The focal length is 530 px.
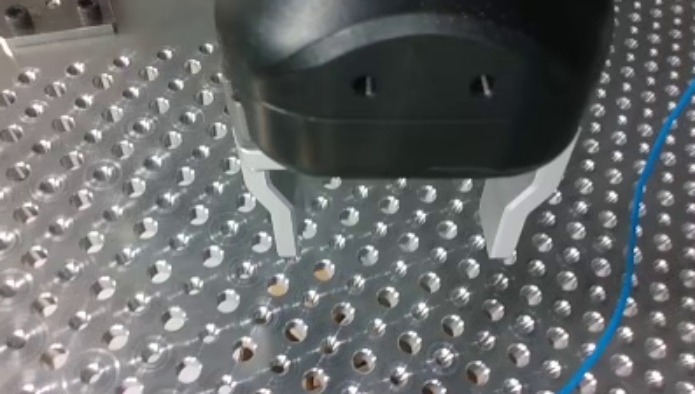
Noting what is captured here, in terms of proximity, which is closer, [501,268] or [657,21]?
[501,268]

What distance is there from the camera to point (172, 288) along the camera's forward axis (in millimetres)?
202

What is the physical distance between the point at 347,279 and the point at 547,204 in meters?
0.108

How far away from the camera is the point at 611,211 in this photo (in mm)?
258

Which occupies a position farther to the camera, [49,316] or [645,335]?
[645,335]

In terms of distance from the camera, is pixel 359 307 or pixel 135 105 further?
pixel 135 105

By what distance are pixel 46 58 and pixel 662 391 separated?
0.305m

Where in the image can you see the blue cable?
(639, 207)

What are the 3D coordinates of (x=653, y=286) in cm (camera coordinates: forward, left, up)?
(24.0, -14.0, -4.1)

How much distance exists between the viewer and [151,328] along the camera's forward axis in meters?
0.193

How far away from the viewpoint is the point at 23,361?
18.1 cm

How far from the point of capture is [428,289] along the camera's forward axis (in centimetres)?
22.2

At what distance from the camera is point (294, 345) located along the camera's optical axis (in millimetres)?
198

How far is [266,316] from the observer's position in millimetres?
203

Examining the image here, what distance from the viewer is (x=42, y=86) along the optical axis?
9.49 inches

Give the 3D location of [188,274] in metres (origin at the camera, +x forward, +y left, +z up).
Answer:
(0.206, 0.062, -0.030)

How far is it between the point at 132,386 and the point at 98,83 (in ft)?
0.461

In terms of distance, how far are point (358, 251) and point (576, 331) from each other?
98 mm
